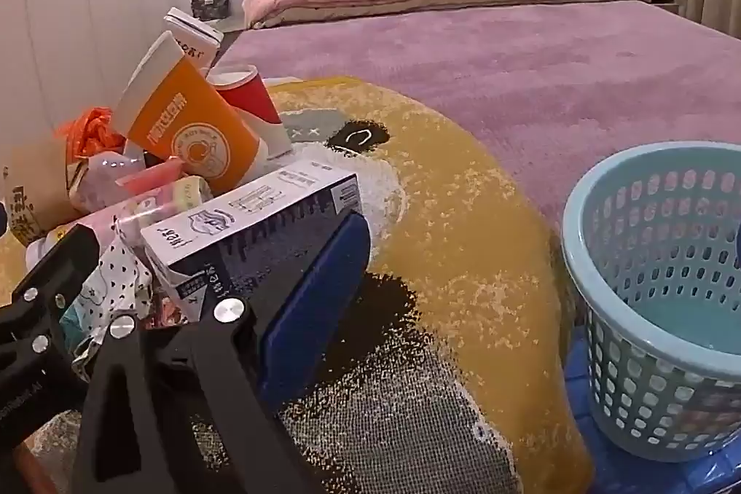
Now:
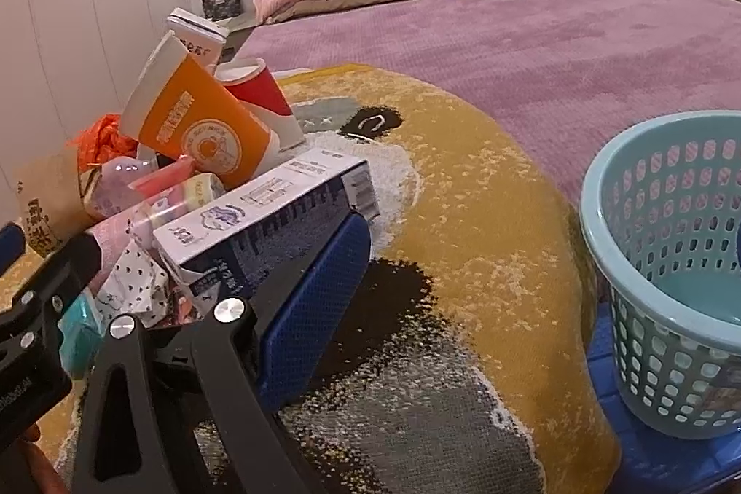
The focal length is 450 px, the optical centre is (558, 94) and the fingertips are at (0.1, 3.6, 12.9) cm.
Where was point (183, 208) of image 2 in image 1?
[170, 209]
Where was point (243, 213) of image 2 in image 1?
[232, 219]
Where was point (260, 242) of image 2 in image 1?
[247, 249]
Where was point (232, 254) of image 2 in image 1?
[220, 259]
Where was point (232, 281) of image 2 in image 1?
[218, 286]
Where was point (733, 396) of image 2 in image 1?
[706, 419]
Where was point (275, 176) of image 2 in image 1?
[264, 184]
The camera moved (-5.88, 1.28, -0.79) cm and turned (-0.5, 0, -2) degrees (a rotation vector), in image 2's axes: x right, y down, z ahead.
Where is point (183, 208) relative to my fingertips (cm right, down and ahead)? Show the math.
Match in image 1: (170, 209)
Lens distortion: too large to triangulate
Estimated depth ≈ 18.7 cm
Right of the camera ≈ -21.9 cm
Down from the camera ≈ 6.7 cm
Offset = (right, down, depth) - fingertips = (-21.9, 6.7, 18.7) - (0.1, 3.6, 12.9) = (-22.0, 3.1, 5.8) cm
Between the fingers? no
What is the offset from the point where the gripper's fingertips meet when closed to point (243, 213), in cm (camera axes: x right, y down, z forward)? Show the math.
Match in image 1: (232, 219)
Lens distortion: too large to triangulate
Estimated depth ≈ 18.2 cm
Right of the camera ≈ -16.1 cm
Down from the camera ≈ 6.1 cm
Offset = (right, down, depth) - fingertips = (-16.1, 6.1, 18.2) - (0.1, 3.6, 12.9) = (-16.2, 2.5, 5.3) cm
Between the fingers? no
